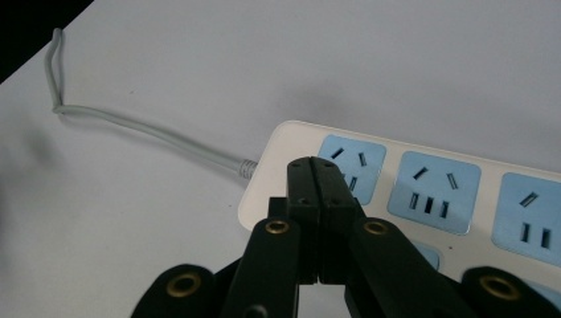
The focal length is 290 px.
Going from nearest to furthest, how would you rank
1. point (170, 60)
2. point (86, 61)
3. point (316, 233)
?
1. point (316, 233)
2. point (170, 60)
3. point (86, 61)

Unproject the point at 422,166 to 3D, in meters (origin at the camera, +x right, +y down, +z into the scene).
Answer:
(0.068, 0.004, 0.137)

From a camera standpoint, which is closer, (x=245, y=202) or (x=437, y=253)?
(x=437, y=253)

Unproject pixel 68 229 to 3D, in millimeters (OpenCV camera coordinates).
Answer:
(-177, 59, 239)

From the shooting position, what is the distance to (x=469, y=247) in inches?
4.62

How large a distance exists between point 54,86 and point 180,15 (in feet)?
0.56

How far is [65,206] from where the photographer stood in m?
0.25

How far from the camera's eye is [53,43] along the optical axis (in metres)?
0.38

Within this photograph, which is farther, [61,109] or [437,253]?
[61,109]

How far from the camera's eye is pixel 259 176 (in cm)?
16.5

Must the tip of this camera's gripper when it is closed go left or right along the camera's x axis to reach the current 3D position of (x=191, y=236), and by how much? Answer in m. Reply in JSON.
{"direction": "left", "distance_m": 0.069}

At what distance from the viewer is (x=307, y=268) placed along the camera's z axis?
0.08m

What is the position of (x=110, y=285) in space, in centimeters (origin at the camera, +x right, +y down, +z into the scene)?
(-12.0, 9.0, 20.2)

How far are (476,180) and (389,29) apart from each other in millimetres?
136

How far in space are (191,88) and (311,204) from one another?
221 millimetres

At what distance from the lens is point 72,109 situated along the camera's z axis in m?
0.29

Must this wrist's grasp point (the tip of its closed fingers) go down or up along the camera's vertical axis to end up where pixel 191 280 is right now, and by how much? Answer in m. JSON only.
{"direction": "down", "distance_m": 0.017}

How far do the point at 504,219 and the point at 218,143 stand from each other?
0.18 metres

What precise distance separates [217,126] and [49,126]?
0.724 ft

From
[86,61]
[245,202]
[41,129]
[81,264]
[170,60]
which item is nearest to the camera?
[245,202]

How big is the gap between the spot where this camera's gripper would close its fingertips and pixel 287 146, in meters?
0.06

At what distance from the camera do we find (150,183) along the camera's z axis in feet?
0.75

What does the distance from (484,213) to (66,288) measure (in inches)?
10.76

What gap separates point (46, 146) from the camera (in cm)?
30.0

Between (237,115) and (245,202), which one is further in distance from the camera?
(237,115)

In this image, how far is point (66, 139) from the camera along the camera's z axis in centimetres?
29.3

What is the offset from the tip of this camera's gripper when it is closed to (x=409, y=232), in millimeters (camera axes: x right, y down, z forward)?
(49, 26, 15)
